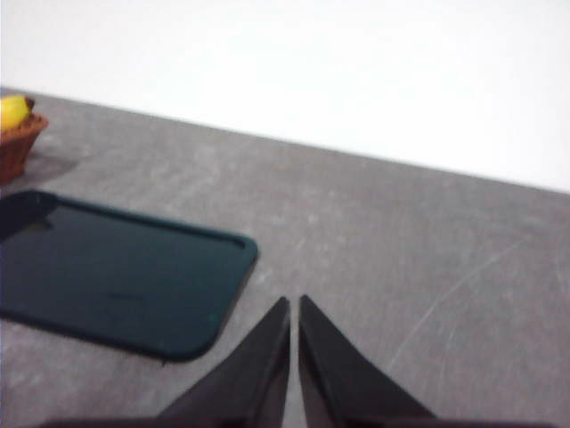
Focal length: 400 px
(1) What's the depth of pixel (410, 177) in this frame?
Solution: 649 millimeters
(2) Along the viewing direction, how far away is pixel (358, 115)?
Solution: 684 millimeters
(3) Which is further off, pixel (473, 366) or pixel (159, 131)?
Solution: Pixel (159, 131)
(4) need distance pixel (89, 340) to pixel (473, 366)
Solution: 279 millimeters
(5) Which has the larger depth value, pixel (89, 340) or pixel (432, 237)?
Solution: Pixel (432, 237)
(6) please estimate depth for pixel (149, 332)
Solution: 286 millimeters
